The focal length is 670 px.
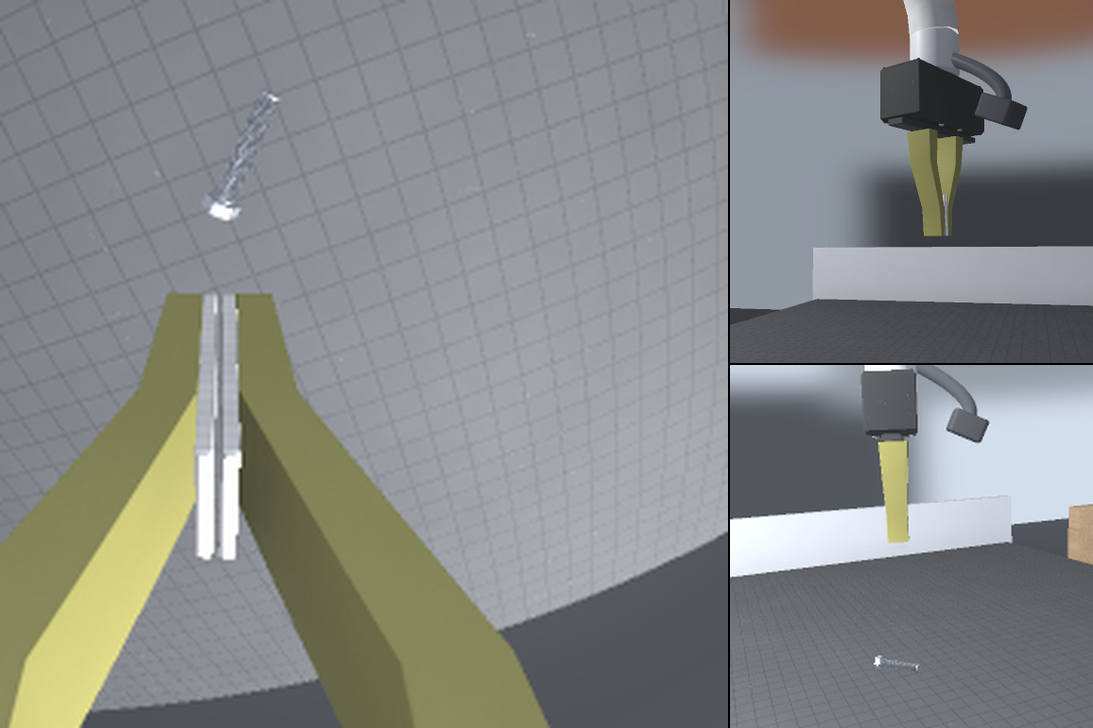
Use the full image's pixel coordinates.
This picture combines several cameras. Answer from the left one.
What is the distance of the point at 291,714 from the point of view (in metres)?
1.92

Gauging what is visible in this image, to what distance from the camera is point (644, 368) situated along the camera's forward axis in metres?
0.35

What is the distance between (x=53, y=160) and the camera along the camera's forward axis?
0.750ft

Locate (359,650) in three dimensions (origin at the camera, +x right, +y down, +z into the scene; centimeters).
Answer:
(0.1, 3.1, 6.8)

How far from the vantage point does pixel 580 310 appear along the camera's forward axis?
0.31 meters

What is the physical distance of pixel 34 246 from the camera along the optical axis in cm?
24.8

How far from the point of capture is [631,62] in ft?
0.81

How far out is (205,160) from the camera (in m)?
0.24

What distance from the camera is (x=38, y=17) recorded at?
0.20m

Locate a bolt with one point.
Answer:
[243, 160]
